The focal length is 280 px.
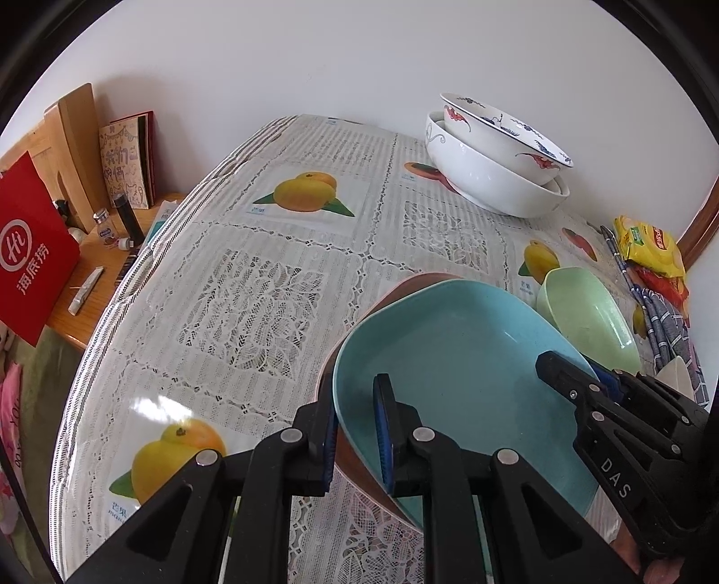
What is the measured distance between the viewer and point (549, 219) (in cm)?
31.7

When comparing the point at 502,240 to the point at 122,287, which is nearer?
the point at 122,287

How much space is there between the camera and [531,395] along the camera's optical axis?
13.7 centimetres

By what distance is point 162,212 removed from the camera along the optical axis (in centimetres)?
36.8

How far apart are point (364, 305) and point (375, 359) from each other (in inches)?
2.19

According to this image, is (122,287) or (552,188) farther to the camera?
(552,188)

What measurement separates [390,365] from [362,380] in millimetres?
19

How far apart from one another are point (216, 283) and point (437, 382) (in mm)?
151

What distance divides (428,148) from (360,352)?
0.26 meters

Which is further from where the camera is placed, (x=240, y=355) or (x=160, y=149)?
(x=160, y=149)

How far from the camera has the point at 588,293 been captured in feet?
0.73

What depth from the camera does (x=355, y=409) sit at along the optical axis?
11.4 centimetres

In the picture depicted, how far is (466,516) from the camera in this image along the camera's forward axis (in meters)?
0.05

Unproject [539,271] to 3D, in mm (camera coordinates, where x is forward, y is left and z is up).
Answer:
(235, -189, 42)

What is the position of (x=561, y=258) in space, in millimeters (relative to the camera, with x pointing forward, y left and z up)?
(259, -247, 65)

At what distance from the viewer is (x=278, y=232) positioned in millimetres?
201

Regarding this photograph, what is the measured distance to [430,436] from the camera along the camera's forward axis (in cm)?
7.6

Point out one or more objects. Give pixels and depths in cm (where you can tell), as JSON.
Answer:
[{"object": "lace-covered desk", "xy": [252, 306]}, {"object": "reddish-brown plate", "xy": [360, 472], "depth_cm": 10.2}]
